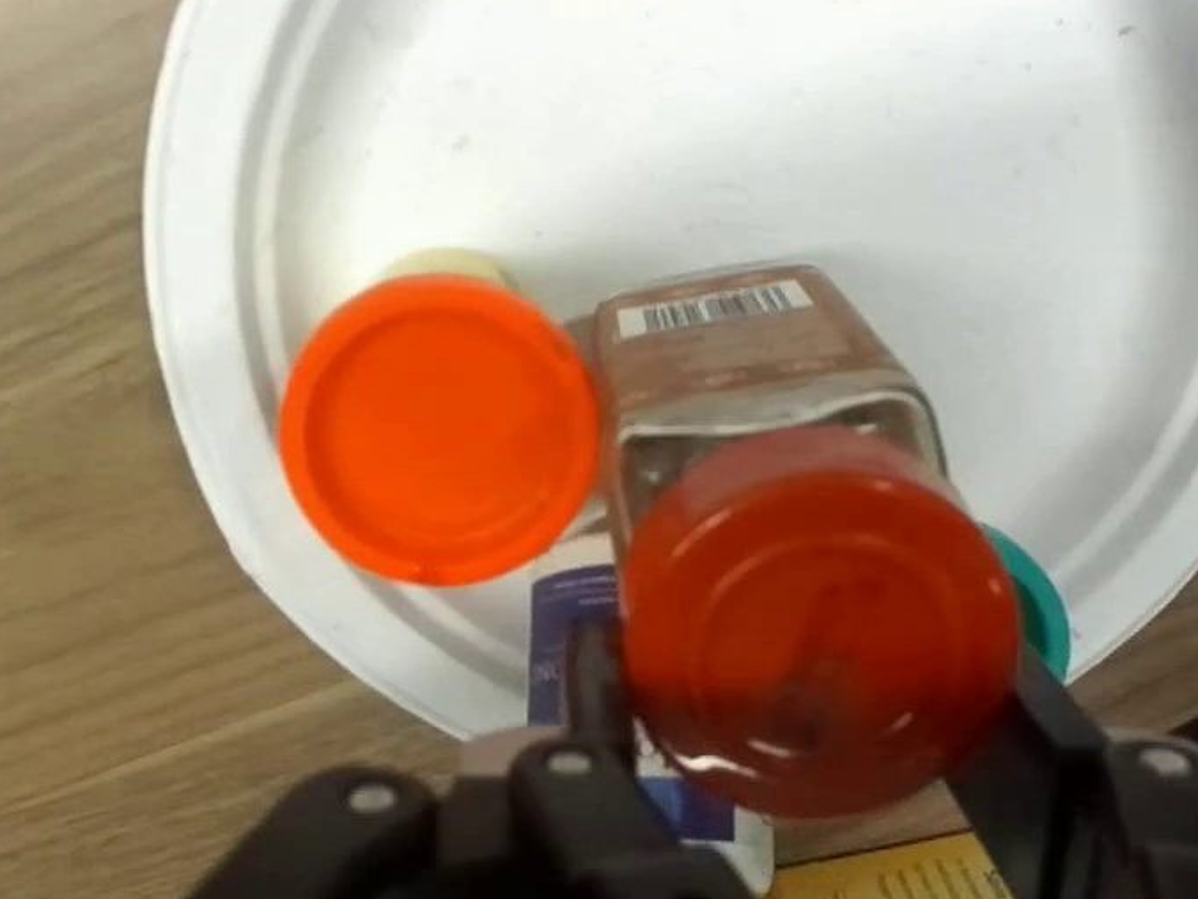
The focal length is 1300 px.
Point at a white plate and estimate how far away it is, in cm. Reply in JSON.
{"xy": [963, 85], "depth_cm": 24.0}
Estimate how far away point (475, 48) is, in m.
0.233
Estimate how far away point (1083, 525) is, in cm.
26.7
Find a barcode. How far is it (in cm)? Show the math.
Position in the image: (766, 298)
Endpoints: (618, 325), (805, 292)
Size in the image = √((805 - 618)² + (325 - 292)²) = 190 px
Physical size ≈ 3.2 cm
Depth = focal length × physical size / size in the image = 1300 × 3.2 / 190 = 21.9 cm
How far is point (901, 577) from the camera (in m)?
0.144
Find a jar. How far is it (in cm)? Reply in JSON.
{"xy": [821, 617], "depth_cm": 14.6}
